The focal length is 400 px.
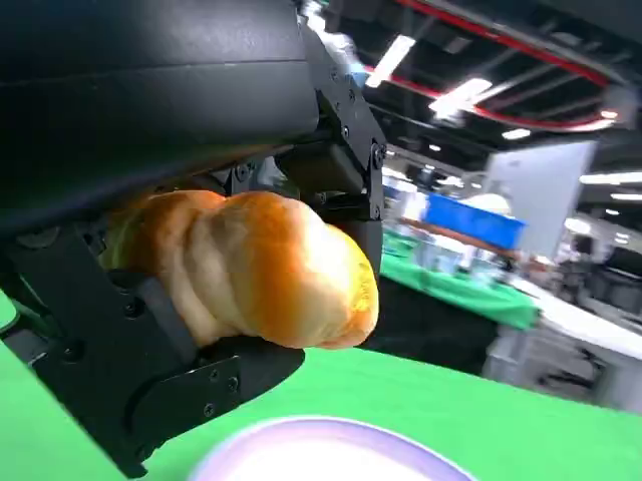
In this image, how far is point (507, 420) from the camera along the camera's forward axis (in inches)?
17.10

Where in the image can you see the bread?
(252, 265)

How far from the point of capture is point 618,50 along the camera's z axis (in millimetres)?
3191

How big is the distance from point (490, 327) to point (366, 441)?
0.63 m

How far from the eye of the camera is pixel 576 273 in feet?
10.54

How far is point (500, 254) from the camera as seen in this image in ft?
3.13

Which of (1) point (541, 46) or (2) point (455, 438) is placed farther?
(1) point (541, 46)

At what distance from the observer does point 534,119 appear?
525.2cm

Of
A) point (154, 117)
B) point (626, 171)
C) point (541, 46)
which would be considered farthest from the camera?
point (626, 171)

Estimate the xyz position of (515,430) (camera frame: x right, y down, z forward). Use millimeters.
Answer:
(200, 200, 414)

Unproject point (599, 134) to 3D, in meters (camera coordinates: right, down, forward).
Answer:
(3.107, -1.229, 4.449)

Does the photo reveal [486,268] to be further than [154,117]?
Yes

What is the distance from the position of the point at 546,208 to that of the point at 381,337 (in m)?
0.76

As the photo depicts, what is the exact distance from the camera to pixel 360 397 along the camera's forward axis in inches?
15.15

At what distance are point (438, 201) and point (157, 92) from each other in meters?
0.96

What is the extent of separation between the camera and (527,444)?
0.39 metres

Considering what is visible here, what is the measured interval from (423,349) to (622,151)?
4737mm

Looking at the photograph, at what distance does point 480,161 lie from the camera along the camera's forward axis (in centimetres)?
540.2
